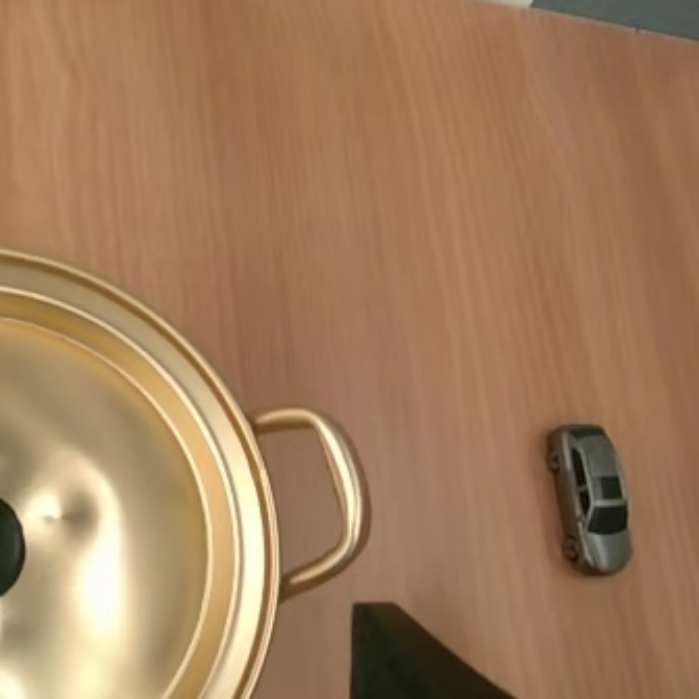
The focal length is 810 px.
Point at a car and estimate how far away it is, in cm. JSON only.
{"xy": [579, 450], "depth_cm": 34.8}
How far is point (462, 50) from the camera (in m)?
0.42
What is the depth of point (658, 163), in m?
0.45
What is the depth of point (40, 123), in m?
0.32
